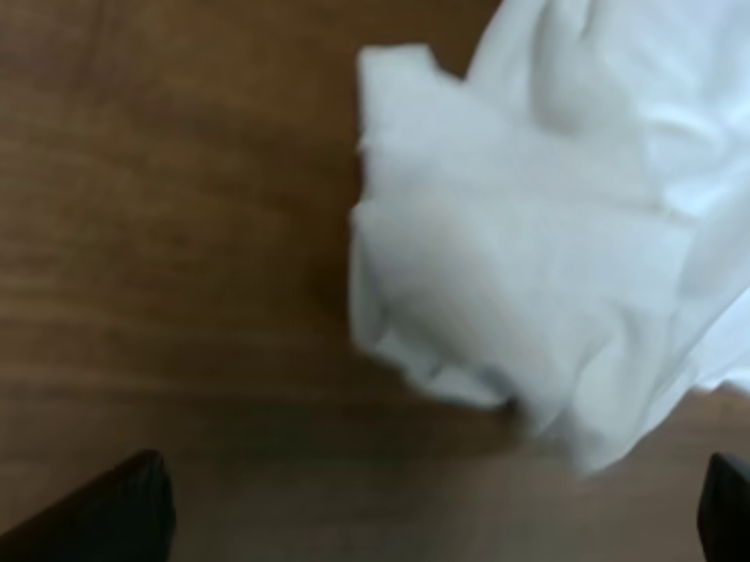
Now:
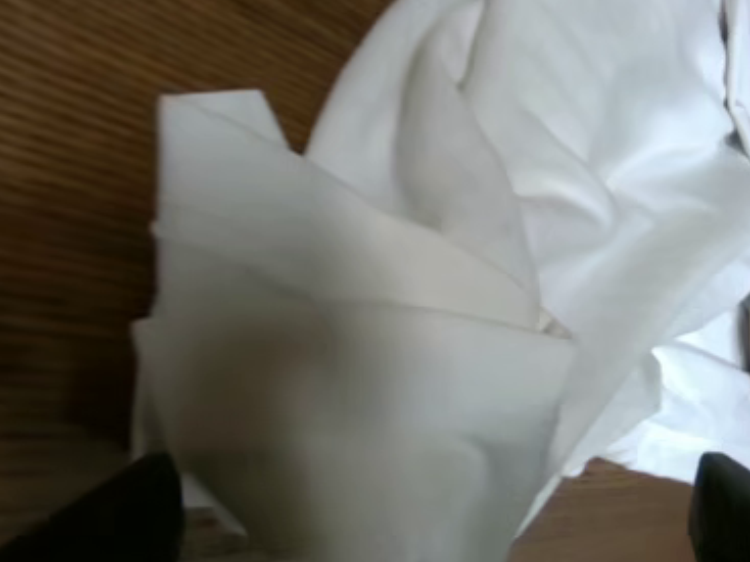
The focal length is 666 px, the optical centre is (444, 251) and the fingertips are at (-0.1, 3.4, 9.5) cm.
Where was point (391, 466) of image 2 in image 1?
[546, 314]
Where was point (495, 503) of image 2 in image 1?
[635, 361]
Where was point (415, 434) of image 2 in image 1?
[564, 293]
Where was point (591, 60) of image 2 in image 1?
[700, 7]
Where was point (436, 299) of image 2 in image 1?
[572, 189]
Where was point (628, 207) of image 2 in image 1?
[747, 142]
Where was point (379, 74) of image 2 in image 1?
[515, 29]
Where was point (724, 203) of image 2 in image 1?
out of view
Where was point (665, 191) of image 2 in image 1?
out of view
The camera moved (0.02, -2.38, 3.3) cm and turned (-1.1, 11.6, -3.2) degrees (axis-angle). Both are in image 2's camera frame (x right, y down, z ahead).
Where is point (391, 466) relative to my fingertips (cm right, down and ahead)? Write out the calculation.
In image 1: (546, 314)
Lens distortion: small
Without the rotation = (546, 314) rotated by (1.1, -11.6, 3.2) degrees = (407, 302)
Parallax in y = 302 - 466 = -164 px
Pixels from centre = 302 - 251 = 51 px
Depth = (focal length * move down - pixels from centre * move ahead) / parallax = (666 * (-2.38) - 51 * 3.3) / (-164) = (-1585.08 - 168.3) / (-164) = -1753.38 / (-164) = 10.7 cm
Right of the camera = (x - centre x) * depth / focal length = (391 - 444) * 10.7 / 666 = -0.9 cm
Down from the camera = (y - centre y) * depth / focal length = (466 - 251) * 10.7 / 666 = 3.5 cm
From the fingertips = (right, down, depth) - fingertips = (-0.9, 3.5, 10.7) - (-0.1, 3.4, 9.5) = (-0.8, 0.1, 1.2) cm
Would the fingertips close on that exact spot? maybe
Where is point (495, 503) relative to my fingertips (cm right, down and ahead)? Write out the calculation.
In image 1: (635, 361)
Lens distortion: small
Without the rotation = (635, 361) rotated by (1.1, -11.6, 3.2) degrees = (489, 351)
Parallax in y = 351 - 503 = -152 px
Pixels from centre = 351 - 251 = 100 px
Depth = (focal length * move down - pixels from centre * move ahead) / parallax = (666 * (-2.38) - 100 * 3.3) / (-152) = (-1585.08 - 330) / (-152) = -1915.08 / (-152) = 12.6 cm
Right of the camera = (x - centre x) * depth / focal length = (495 - 444) * 12.6 / 666 = 1.0 cm
Down from the camera = (y - centre y) * depth / focal length = (503 - 251) * 12.6 / 666 = 4.8 cm
From the fingertips = (right, down, depth) - fingertips = (1.0, 4.8, 12.6) - (-0.1, 3.4, 9.5) = (1.1, 1.4, 3.1) cm
Would the fingertips close on that exact spot? no
